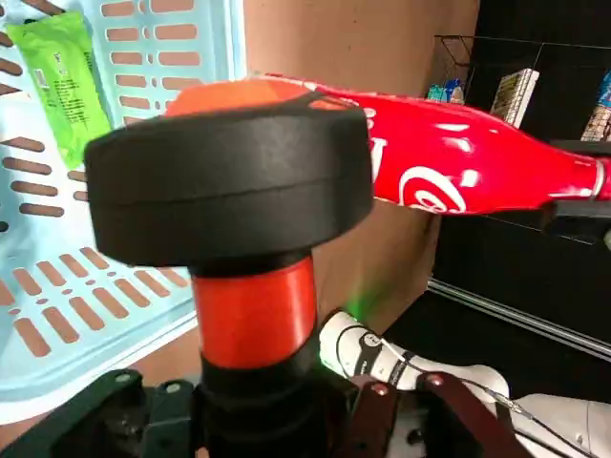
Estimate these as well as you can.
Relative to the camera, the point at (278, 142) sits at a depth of 7.2 centimeters.
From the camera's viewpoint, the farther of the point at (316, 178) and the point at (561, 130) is the point at (561, 130).
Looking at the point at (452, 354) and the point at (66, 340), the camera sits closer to the point at (66, 340).
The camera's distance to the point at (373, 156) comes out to 17.6 centimeters.
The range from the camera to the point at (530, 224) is 95.4 centimeters.
